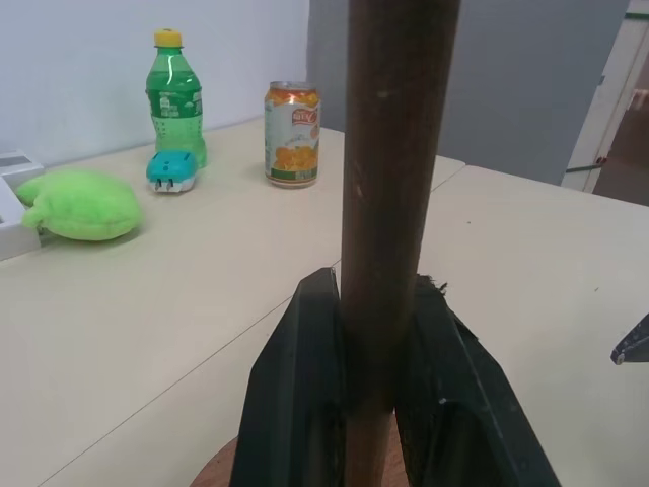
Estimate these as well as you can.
Is the point at (x=393, y=298) less than 5 centimetres from the camera? -> No.
Between the point at (x=383, y=327) and the point at (x=146, y=205), which is further from where the shot was taken? -> The point at (x=146, y=205).
Quick one: depth of the point at (x=44, y=191)? -> 33.3 centimetres.
how far between the point at (x=44, y=191) and the point at (x=60, y=225) -> 3.3 centimetres.
Find the distance between the point at (x=60, y=225) and the camera. -> 33.0 centimetres.
How far off is the point at (x=206, y=347) from the point at (x=146, y=205)? -> 23.3 centimetres.
Depth of the point at (x=206, y=347) from the viewer? -> 25.8 centimetres.
